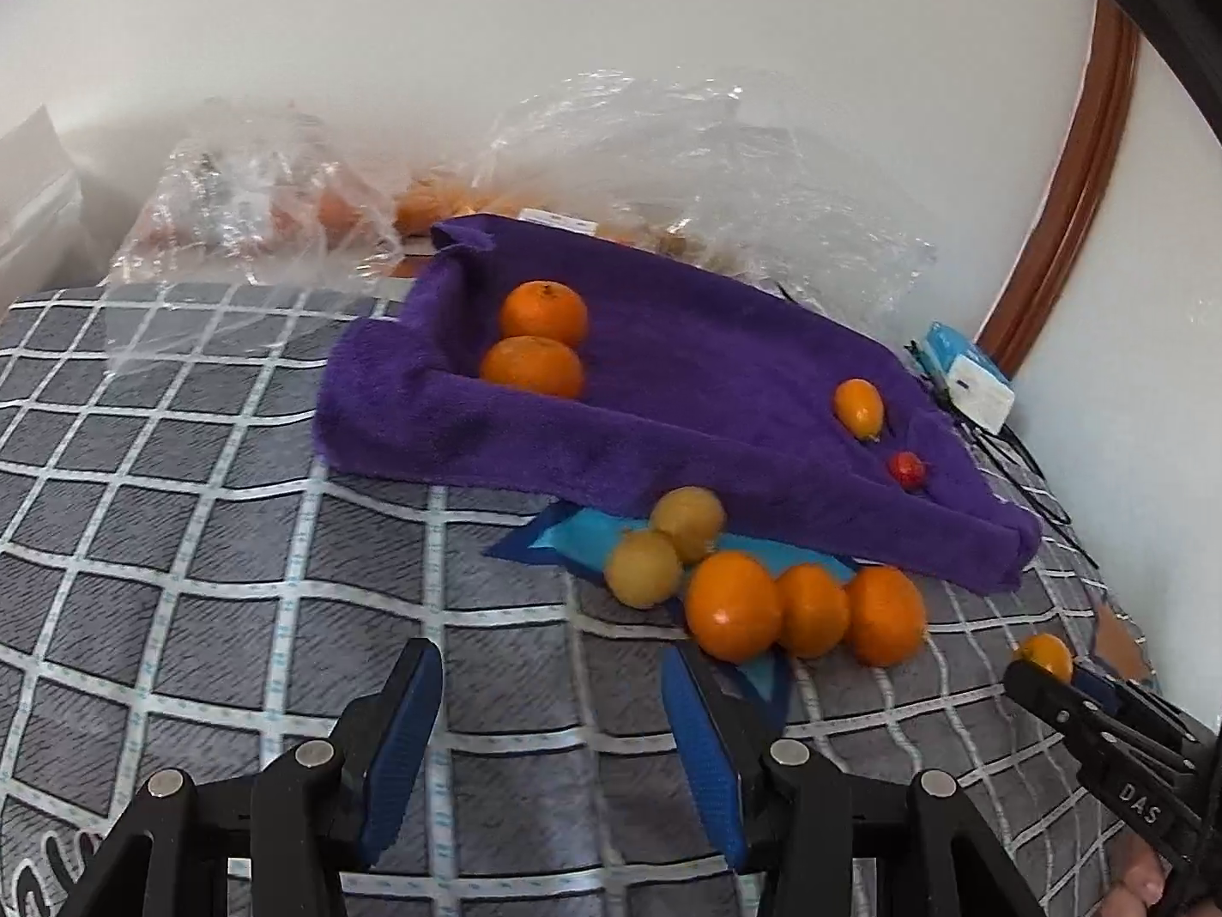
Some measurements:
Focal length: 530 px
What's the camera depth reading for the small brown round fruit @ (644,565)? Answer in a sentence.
I'd say 16.1 cm.
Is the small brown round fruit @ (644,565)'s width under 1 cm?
No.
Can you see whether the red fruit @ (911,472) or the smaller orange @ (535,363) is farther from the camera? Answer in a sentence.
It's the red fruit.
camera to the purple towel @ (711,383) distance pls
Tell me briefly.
About 27.6 cm.
